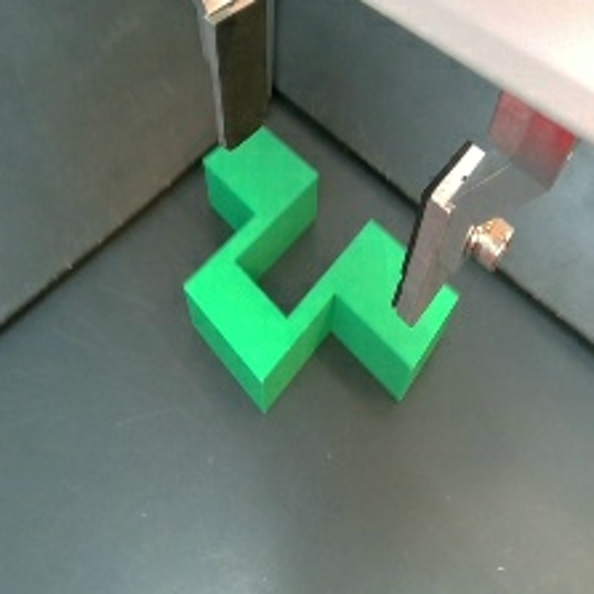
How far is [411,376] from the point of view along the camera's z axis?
21.3 centimetres

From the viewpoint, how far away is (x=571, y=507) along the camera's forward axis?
0.209 meters

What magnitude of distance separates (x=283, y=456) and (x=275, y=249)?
9.7 centimetres

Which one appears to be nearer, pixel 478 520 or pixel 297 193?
pixel 478 520

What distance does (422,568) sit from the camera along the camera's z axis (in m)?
0.195

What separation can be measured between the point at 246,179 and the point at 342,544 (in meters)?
0.164

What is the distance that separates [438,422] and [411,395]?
0.017 meters

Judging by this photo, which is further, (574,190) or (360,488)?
(574,190)

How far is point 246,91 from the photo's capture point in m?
0.167

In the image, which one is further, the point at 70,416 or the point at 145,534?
the point at 70,416

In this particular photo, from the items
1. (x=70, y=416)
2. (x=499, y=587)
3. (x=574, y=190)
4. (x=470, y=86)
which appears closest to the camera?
(x=499, y=587)

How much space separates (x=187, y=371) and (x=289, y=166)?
11.4 cm

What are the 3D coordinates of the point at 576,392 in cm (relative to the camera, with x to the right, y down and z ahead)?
(15.8, 4.1, 23.6)

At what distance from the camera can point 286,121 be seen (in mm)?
329

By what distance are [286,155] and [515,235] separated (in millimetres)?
149

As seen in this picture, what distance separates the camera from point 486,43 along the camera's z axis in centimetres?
6.4

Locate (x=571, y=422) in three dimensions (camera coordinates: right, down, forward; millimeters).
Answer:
(150, 51, 228)

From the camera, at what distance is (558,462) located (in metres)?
0.219

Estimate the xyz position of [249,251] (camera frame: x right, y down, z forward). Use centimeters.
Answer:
(-2.8, -2.0, 24.0)

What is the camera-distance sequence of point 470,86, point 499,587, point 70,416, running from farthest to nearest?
point 470,86
point 70,416
point 499,587

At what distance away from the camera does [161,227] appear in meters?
0.279

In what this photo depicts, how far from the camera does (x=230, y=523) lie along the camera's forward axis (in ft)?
0.661

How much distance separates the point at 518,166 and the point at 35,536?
229 millimetres
